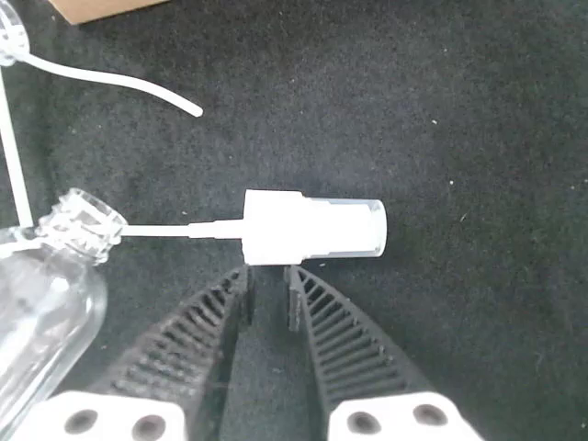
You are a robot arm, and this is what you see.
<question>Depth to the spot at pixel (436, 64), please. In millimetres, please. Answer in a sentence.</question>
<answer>Measured from the camera, the spot at pixel (436, 64) is 136 millimetres away.</answer>
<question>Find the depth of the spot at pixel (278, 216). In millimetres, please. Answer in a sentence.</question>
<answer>The camera is separated from the spot at pixel (278, 216) by 118 millimetres.</answer>
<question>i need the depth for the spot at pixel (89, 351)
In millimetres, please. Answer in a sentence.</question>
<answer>As far as I can tell, the spot at pixel (89, 351) is 134 millimetres from the camera.</answer>
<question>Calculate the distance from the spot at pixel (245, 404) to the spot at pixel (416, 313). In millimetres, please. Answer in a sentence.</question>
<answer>The Euclidean distance from the spot at pixel (245, 404) to the spot at pixel (416, 313) measures 61 millimetres.</answer>
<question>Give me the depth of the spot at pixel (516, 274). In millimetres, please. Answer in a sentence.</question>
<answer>In camera coordinates, the spot at pixel (516, 274) has a depth of 133 millimetres.</answer>
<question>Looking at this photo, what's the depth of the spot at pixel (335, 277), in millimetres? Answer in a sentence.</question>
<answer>The depth at the spot at pixel (335, 277) is 133 millimetres.</answer>
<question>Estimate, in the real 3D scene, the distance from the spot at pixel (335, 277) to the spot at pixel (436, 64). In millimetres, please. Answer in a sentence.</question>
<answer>The actual distance between the spot at pixel (335, 277) and the spot at pixel (436, 64) is close to 76 millimetres.</answer>
